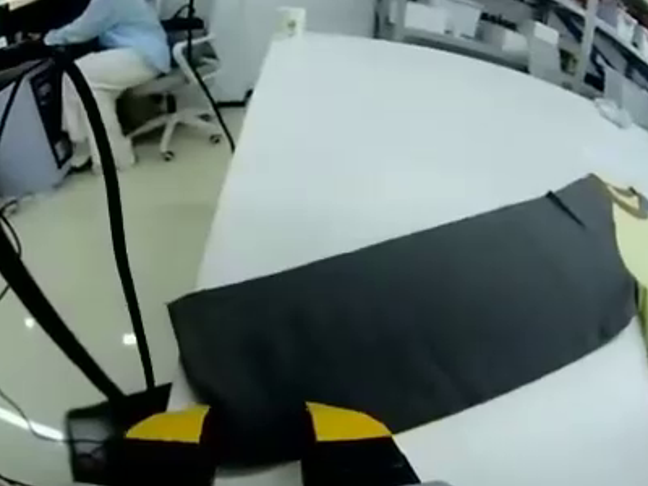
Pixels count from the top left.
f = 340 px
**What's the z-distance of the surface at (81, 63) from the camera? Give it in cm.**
about 115.7 cm

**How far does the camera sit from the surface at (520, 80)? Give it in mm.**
about 782 mm

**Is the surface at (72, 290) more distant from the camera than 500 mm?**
yes

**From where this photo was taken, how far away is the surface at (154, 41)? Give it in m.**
about 1.320 m

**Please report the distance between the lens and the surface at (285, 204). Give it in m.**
about 0.239 m

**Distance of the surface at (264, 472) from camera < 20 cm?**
yes

